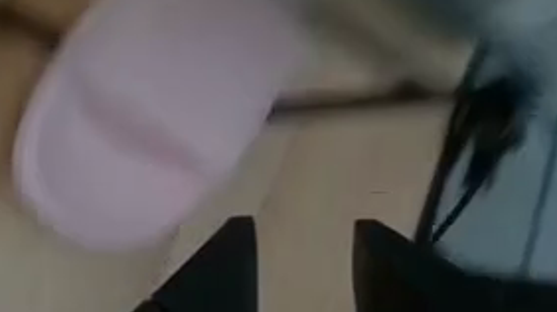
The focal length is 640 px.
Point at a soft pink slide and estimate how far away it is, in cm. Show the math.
Location: (178, 58)
Opposite edges: (62, 50), (237, 161)
Apparent size = sqrt((237 - 62)**2 + (161 - 50)**2) = 207 px
True size ~ 9.5 cm
Distance from the camera = focal length * true size / apparent size = 640 * 9.5 / 207 = 29.4 cm
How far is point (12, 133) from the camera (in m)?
0.29
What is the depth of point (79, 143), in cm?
28.9
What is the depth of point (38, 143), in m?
0.28
